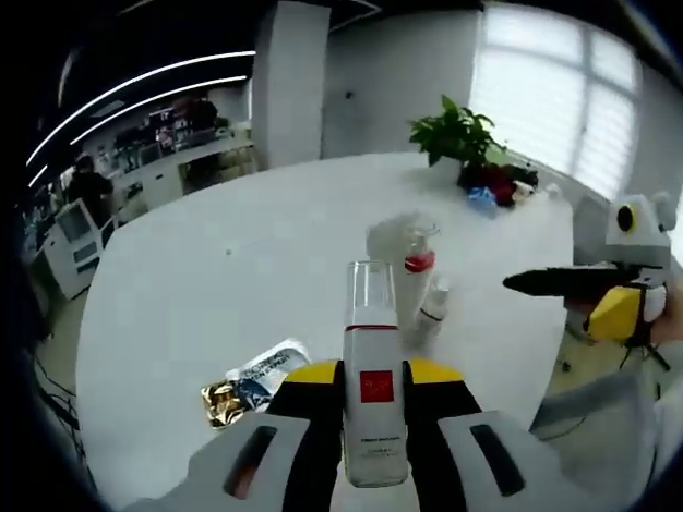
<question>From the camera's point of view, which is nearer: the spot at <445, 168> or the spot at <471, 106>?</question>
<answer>The closer one is the spot at <445, 168>.</answer>
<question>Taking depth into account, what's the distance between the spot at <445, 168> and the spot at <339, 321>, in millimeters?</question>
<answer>Close to 794 mm.</answer>
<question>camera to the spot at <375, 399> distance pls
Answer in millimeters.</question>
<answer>The spot at <375, 399> sits about 85 mm away.</answer>
